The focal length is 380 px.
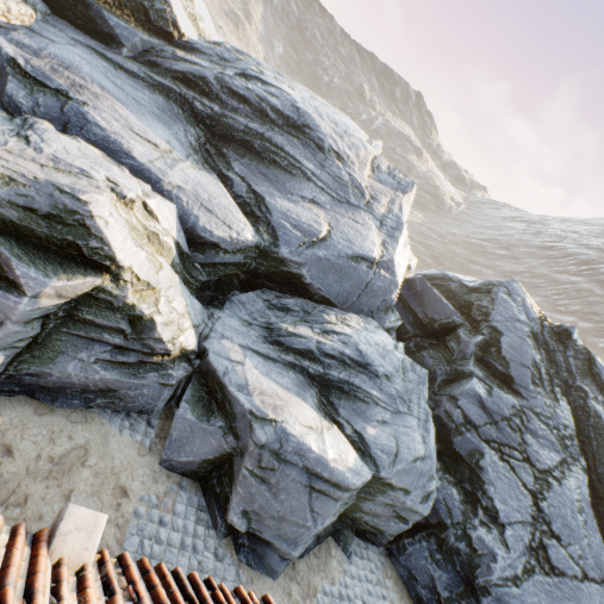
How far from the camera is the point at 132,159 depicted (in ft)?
29.5

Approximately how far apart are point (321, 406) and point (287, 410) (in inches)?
50.4

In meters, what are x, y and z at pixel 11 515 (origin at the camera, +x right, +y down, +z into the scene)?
(-4.23, 3.07, 5.65)

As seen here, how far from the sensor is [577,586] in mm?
10010

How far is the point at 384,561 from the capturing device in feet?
34.4

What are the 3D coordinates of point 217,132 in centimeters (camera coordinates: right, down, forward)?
(-307, -614, 1327)

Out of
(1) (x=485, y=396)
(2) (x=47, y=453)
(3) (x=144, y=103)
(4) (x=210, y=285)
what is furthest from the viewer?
(1) (x=485, y=396)

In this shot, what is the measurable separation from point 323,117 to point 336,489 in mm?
14576

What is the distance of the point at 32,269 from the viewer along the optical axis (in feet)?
17.7

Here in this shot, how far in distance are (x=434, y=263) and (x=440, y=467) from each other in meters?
70.9

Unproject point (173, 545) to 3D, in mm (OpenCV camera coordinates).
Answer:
(-2289, 4264, 7000)

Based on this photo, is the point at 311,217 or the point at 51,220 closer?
the point at 51,220

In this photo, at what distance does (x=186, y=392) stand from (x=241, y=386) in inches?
45.5

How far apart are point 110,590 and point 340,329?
28.0ft

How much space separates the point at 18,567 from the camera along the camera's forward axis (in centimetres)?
273

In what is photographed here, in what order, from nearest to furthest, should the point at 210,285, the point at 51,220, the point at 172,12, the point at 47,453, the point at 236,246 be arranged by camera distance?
1. the point at 51,220
2. the point at 47,453
3. the point at 236,246
4. the point at 210,285
5. the point at 172,12

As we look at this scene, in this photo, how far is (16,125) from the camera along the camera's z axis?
23.9 feet

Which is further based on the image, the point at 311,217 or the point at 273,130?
the point at 273,130

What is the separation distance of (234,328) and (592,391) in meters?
13.2

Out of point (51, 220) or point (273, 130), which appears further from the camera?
point (273, 130)

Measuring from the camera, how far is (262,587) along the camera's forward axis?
767 cm

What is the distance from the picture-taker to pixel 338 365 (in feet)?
33.5

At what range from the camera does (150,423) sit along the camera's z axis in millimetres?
8223
